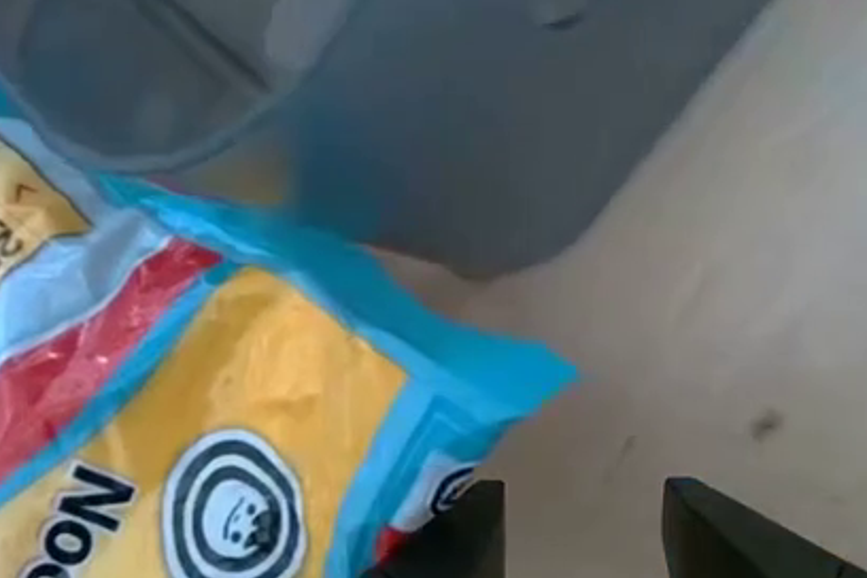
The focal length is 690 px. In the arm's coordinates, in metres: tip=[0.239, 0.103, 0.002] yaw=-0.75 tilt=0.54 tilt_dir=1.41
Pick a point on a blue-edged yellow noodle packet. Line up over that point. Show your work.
Blue-edged yellow noodle packet: pixel (149, 440)
Going straight down, the gripper lands at: (592, 496)
Error right in the image ≈ -0.044 m
Error up in the image ≈ 0.009 m
Image right, in the arm's axes = (cos(yaw), sin(yaw)) = (cos(-0.75), sin(-0.75)) = (0.732, -0.682)
Image up, in the arm's axes = (-sin(yaw), cos(yaw)) = (0.682, 0.732)
Move = error right · image right + error up · image up = -0.044 · (0.732, -0.682) + 0.009 · (0.682, 0.732) = (-0.026, 0.037) m
New position = tip + move = (0.239, 0.103) + (-0.026, 0.037) = (0.213, 0.140) m
Distance to move = √((-0.026)² + 0.037²) = 0.045 m
Lined up already (within 0.02 m)? 0.045 ≥ 0.02, so no
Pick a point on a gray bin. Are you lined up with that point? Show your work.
Gray bin: pixel (383, 120)
Going straight down, the gripper lands at: (592, 496)
Error right in the image ≈ -0.043 m
Error up in the image ≈ 0.076 m
Image right, in the arm's axes = (cos(yaw), sin(yaw)) = (cos(-0.75), sin(-0.75)) = (0.732, -0.682)
Image up, in the arm's axes = (-sin(yaw), cos(yaw)) = (0.682, 0.732)
Move = error right · image right + error up · image up = -0.043 · (0.732, -0.682) + 0.076 · (0.682, 0.732) = (0.020, 0.085) m
New position = tip + move = (0.239, 0.103) + (0.020, 0.085) = (0.259, 0.188) m
Distance to move = √(0.020² + 0.085²) = 0.087 m
Lined up (within 0.02 m)? 0.087 ≥ 0.02, so no
